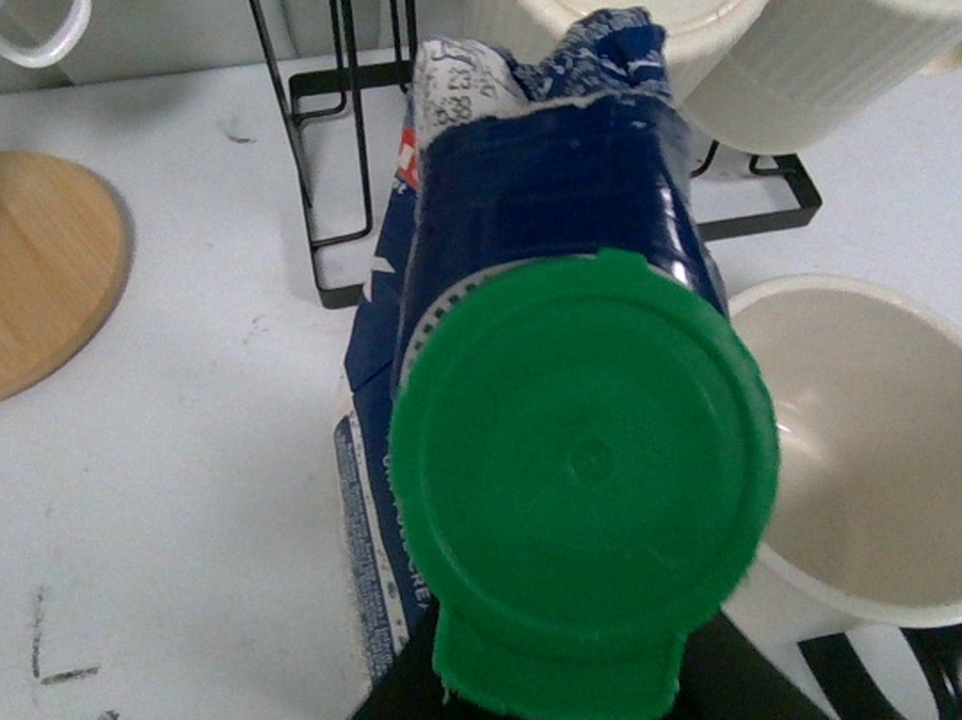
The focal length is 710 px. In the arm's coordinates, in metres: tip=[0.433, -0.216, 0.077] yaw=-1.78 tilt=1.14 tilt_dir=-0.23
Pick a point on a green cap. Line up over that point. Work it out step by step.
Green cap: pixel (587, 479)
Spot straight below the gripper: (535, 477)
Offset right in the picture ≈ -0.001 m
Offset up in the picture ≈ -0.019 m
Picture right, in the arm's axes = (cos(yaw), sin(yaw)) = (cos(-1.78), sin(-1.78)) = (-0.208, -0.978)
Picture up, in the arm's axes = (-sin(yaw), cos(yaw)) = (0.978, -0.208)
Move = offset right · picture right + offset up · picture up = -0.001 · (-0.208, -0.978) + (-0.019) · (0.978, -0.208) = (-0.018, 0.005) m
Target = tip + move = (0.433, -0.216) + (-0.018, 0.005) = (0.415, -0.211) m
Distance to move = √((-0.018)² + 0.005²) = 0.019 m
Already lined up (within 0.02 m)? 0.019 < 0.02, so yes
